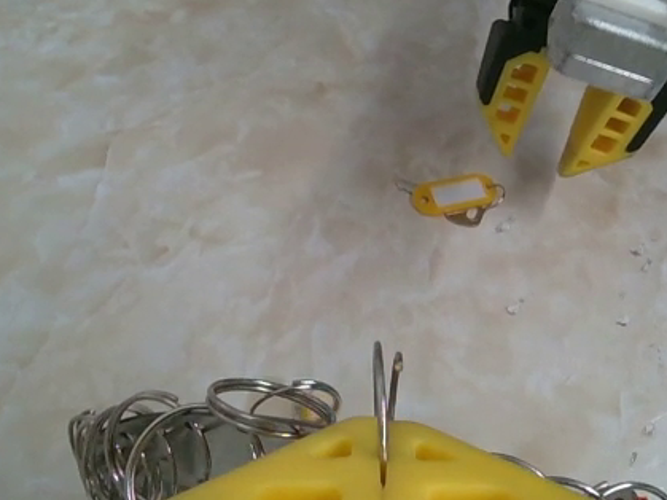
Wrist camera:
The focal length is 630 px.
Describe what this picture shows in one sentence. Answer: A yellow key tag with a metal ring and a key lies on a pale marbled surface, with yellow gripper fingers at the upper right and bottom and several metal rings near the lower edge.
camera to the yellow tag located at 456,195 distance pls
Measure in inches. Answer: 14
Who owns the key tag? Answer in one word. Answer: Unknown
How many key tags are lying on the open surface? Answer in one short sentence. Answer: There is one key tag lying on the open surface.
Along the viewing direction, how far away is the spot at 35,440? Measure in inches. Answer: 11
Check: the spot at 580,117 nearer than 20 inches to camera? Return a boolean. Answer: True
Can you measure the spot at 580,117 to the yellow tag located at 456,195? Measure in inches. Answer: 3
